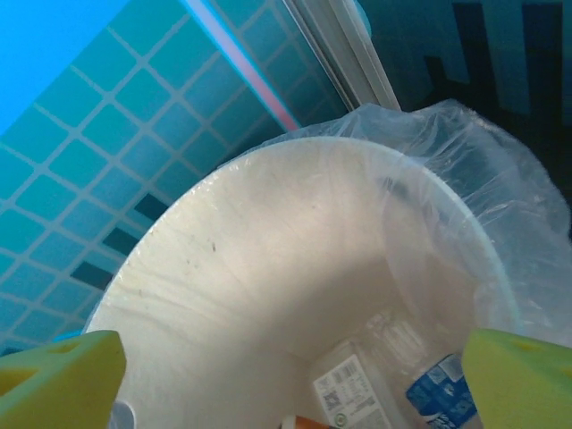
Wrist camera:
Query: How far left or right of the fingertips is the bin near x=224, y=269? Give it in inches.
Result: left 2.2 inches
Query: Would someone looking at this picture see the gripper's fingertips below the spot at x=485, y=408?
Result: no
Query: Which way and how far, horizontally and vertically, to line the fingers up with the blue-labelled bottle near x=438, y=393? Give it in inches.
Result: right 5.4 inches and down 8.4 inches
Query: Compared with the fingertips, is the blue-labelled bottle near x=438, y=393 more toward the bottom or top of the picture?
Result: bottom
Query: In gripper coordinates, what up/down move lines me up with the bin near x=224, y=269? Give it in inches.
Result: down 3.9 inches
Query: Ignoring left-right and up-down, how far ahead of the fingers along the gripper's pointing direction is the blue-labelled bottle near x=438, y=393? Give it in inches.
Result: 5.7 inches
